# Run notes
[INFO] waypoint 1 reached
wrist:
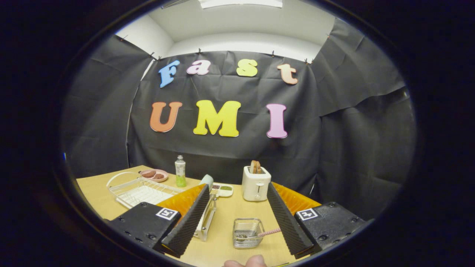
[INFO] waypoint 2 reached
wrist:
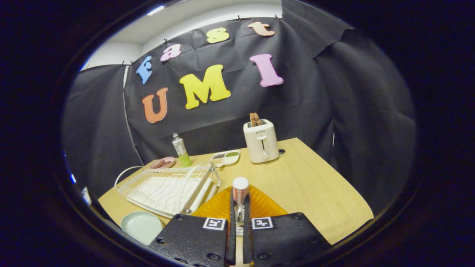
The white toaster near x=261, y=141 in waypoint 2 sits 0.43 meters from the camera.
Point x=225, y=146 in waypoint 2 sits 0.83 meters from the camera.
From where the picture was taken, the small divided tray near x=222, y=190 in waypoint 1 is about 0.59 meters away.
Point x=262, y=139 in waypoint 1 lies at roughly 0.86 meters from the camera.
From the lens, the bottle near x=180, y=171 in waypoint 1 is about 0.57 meters away.
